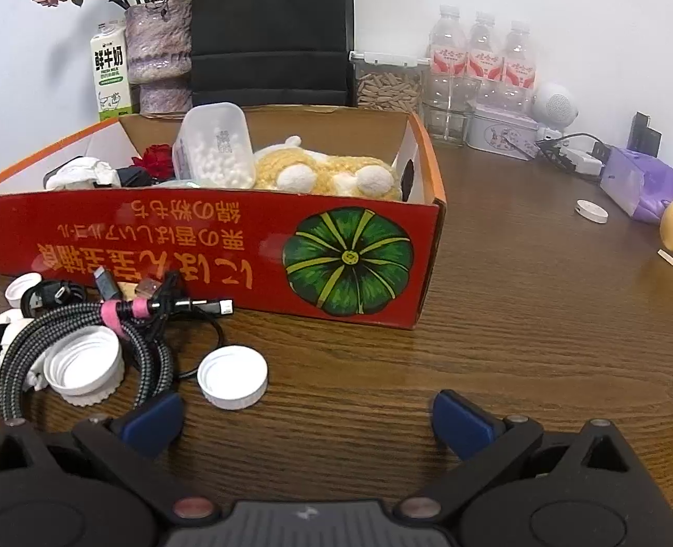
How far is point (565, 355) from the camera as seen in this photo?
190 mm

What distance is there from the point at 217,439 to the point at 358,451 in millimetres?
58

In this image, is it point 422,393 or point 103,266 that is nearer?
point 422,393

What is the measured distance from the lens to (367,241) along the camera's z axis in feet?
0.562

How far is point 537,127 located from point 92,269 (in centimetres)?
59.8

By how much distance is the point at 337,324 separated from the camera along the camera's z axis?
0.202m

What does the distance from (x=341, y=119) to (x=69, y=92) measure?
77.5 centimetres

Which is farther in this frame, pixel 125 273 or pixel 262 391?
pixel 125 273

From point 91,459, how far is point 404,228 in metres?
0.144

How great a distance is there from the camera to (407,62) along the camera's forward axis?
508 mm

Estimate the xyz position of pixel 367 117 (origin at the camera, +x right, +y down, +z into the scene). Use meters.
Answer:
(0.032, -0.153, 0.355)

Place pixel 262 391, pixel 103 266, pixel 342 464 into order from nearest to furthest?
pixel 342 464
pixel 262 391
pixel 103 266

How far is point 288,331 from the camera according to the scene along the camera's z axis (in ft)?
0.644

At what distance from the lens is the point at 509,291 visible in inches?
9.37

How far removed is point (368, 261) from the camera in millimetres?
178

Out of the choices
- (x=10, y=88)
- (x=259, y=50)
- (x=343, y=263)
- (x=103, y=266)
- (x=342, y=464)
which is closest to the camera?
(x=342, y=464)

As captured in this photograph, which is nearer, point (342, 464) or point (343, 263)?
point (342, 464)

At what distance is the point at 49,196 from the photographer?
0.175 m

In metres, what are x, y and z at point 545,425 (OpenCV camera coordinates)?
(0.099, 0.068, 0.152)

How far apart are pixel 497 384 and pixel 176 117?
1.294ft

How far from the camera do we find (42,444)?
0.193 ft

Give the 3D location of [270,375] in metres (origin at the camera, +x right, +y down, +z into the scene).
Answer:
(-0.030, 0.047, 0.172)

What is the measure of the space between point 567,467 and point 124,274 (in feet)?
0.745
